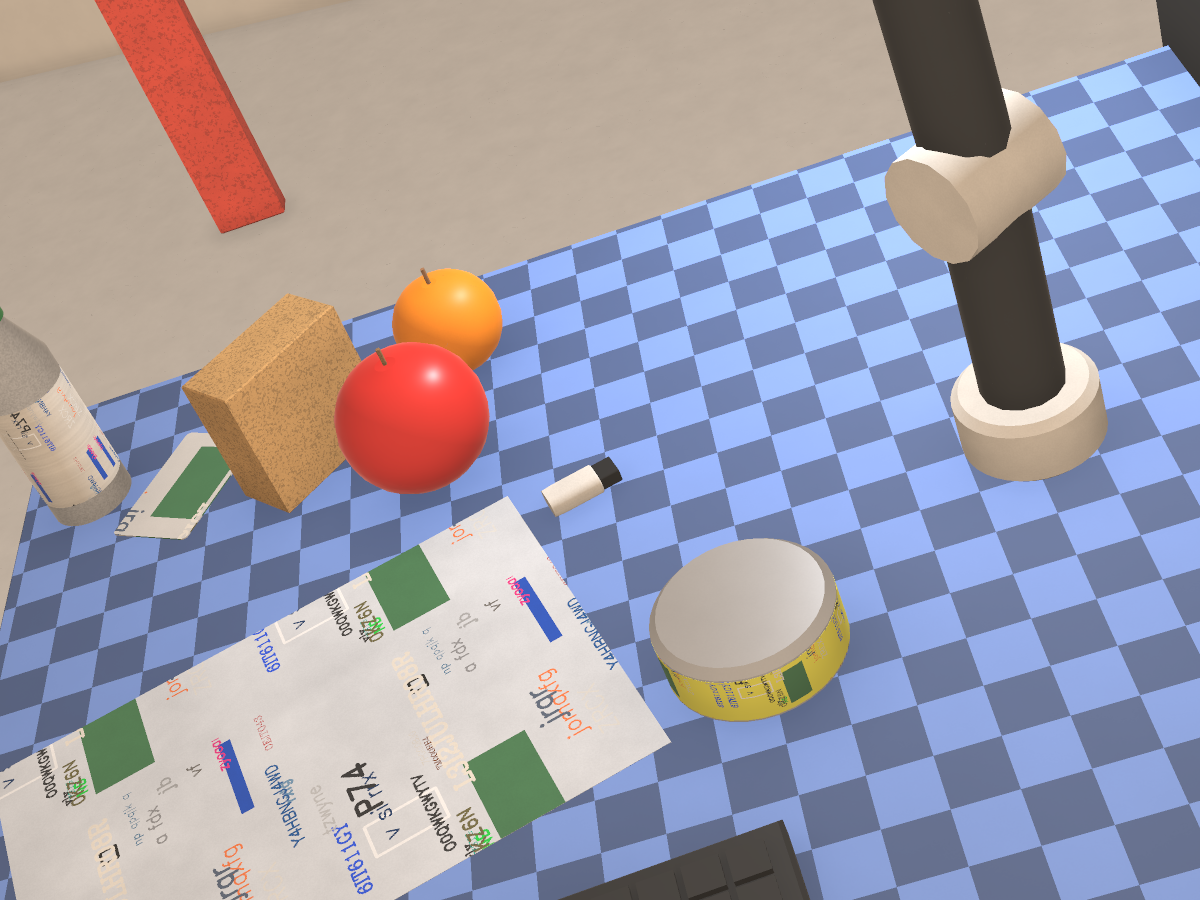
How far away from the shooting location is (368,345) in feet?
3.720

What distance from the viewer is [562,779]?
0.821m

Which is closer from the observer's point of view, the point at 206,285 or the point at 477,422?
the point at 477,422

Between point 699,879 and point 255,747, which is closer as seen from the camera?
point 699,879

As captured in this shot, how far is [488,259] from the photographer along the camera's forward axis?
9.346ft

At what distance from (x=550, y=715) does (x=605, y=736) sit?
33 mm

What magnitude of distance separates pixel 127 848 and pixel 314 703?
109 millimetres

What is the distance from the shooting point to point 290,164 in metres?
3.294

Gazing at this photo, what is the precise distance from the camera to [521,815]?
0.813m

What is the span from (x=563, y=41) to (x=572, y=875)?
2.690 m

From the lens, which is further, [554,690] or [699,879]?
[554,690]

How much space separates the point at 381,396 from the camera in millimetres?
959

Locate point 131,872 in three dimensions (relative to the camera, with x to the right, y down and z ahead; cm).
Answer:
(-21.6, 19.5, 86.3)

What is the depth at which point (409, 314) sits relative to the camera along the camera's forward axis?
1046mm

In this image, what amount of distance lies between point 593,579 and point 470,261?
1.989 meters

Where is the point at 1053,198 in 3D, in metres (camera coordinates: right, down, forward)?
(0.249, -0.138, 1.025)

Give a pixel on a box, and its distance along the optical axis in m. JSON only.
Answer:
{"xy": [278, 400], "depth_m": 1.007}

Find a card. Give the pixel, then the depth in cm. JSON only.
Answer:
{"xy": [178, 492], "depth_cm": 108.0}

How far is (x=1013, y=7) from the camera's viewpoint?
291.1 cm
